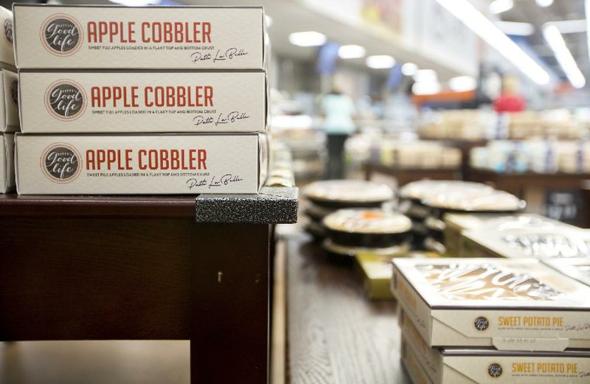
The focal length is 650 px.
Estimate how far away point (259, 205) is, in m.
0.595
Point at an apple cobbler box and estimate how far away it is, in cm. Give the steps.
Pixel: (139, 37)
Opposite edges: (15, 35), (267, 41)
Size in pixels = √((267 - 15)² + (41 - 35)²) = 252 px
Real size ≈ 24.0 cm
Distance = focal length · real size / size in pixels = 650 · 24.0 / 252 = 61.9 cm
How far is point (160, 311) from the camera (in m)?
0.635
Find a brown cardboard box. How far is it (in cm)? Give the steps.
Pixel: (139, 164)
Opposite edges: (18, 164), (265, 162)
Size in pixels = √((265 - 18)² + (164 - 162)²) = 247 px
Real size ≈ 23.8 cm
Distance = focal length · real size / size in pixels = 650 · 23.8 / 247 = 62.6 cm
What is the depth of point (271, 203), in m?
0.594
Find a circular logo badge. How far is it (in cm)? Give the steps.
Pixel: (61, 35)
Opposite edges: (45, 21), (79, 49)
Size in pixels = √((79 - 45)² + (49 - 21)²) = 44 px
Real size ≈ 4.2 cm
Distance = focal length · real size / size in pixels = 650 · 4.2 / 44 = 62.0 cm
